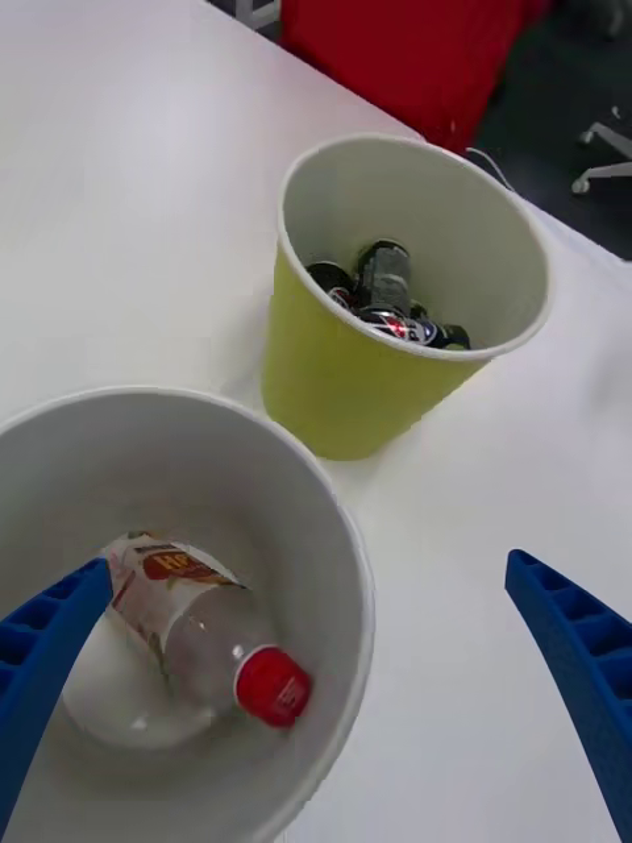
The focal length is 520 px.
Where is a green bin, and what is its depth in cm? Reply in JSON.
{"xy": [342, 383], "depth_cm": 37.7}
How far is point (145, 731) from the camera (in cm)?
36.5
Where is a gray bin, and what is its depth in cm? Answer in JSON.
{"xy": [336, 553], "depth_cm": 26.5}
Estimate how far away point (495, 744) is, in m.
0.434
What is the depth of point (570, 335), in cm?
68.0
